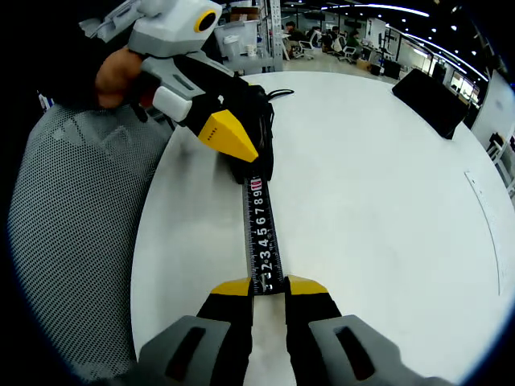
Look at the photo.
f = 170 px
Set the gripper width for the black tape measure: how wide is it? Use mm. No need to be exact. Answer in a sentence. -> For the black tape measure, the width is 25 mm.
